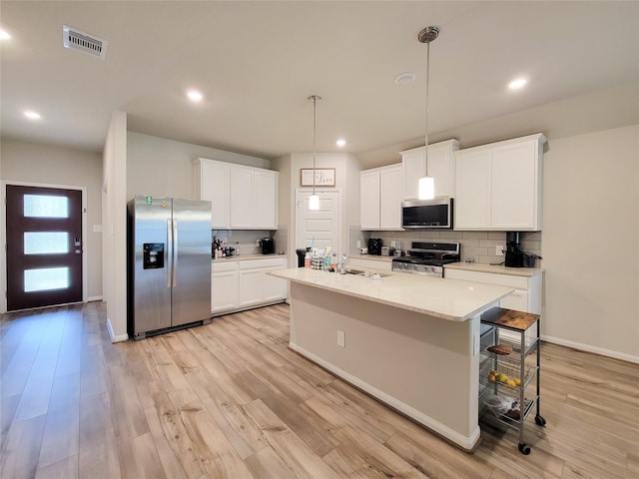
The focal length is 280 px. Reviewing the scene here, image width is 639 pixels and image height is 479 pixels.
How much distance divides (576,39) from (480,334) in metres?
2.21

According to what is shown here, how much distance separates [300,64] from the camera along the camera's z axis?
2.35m

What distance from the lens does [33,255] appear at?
179 inches

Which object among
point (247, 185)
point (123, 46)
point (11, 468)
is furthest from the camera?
point (247, 185)

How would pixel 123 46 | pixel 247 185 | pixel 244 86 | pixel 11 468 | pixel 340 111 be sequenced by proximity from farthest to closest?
pixel 247 185 > pixel 340 111 > pixel 244 86 > pixel 123 46 > pixel 11 468

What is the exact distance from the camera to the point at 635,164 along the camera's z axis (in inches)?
108

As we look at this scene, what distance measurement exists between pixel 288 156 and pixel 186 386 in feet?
12.6

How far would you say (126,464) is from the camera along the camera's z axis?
1.60 metres

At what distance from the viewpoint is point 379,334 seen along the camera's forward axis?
2176mm

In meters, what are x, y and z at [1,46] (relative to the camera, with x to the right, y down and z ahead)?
(-2.36, -1.44, 2.10)

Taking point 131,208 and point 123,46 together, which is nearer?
point 123,46

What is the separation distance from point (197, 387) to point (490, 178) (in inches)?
152

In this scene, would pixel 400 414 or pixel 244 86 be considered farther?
pixel 244 86

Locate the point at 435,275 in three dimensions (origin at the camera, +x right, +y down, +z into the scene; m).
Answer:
(1.48, 0.46, 3.60)

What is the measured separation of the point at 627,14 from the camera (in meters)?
1.81

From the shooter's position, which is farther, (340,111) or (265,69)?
(340,111)

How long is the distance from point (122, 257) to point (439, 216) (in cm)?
405

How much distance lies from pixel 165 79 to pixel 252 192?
2.41 metres

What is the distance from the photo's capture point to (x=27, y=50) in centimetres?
215

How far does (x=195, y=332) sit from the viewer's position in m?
3.65

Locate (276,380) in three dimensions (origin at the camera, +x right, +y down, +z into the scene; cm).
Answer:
(-38, 125, 249)

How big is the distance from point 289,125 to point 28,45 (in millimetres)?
2389

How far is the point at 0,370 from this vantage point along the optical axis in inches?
103
